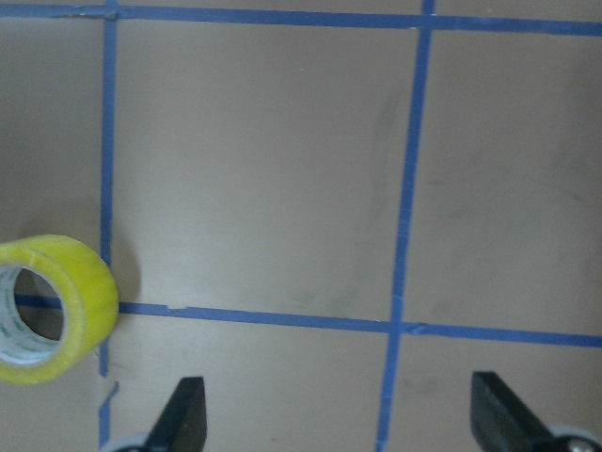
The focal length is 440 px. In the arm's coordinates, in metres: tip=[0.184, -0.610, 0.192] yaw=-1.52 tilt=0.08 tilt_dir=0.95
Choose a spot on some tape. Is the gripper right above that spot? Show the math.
Tape: at (32, 358)
Going straight down, the gripper lands at: (332, 281)
Gap right in the image ~ -0.243 m
Gap up in the image ~ -0.057 m
Image right, in the arm's axes = (cos(yaw), sin(yaw)) = (cos(-1.52), sin(-1.52)) = (0.051, -0.999)
Image up, in the arm's axes = (-sin(yaw), cos(yaw)) = (0.999, 0.051)
Move = gap right * image right + gap up * image up = -0.243 * (0.051, -0.999) + (-0.057) * (0.999, 0.051) = (-0.069, 0.240) m
New position = tip + move = (0.184, -0.610) + (-0.069, 0.240) = (0.115, -0.370) m
Length of the move = sqrt((-0.069)**2 + 0.240**2) = 0.250 m
Lined up (within 0.02 m)? 0.250 >= 0.02, so no
